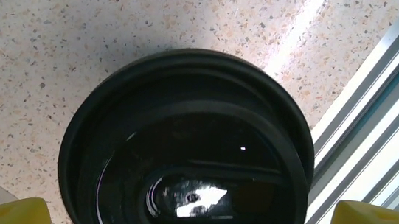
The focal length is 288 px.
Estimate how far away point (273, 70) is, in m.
0.201
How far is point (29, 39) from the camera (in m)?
0.182
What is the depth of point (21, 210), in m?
0.080
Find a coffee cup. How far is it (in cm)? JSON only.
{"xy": [186, 168], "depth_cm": 8.6}
